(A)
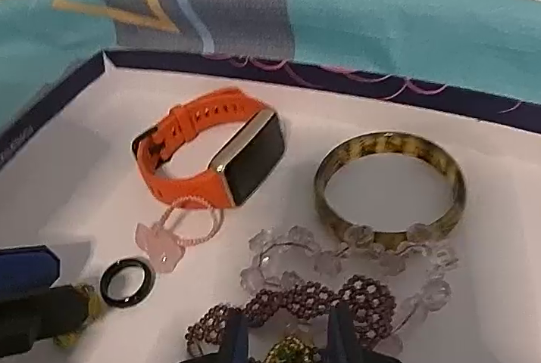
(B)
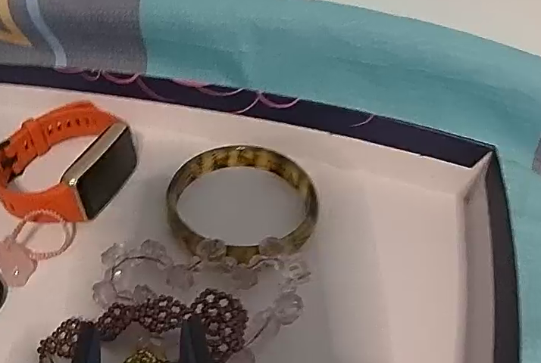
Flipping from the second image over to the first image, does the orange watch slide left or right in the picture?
right
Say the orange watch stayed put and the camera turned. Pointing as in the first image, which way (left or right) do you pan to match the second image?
right
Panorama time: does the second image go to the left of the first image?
no
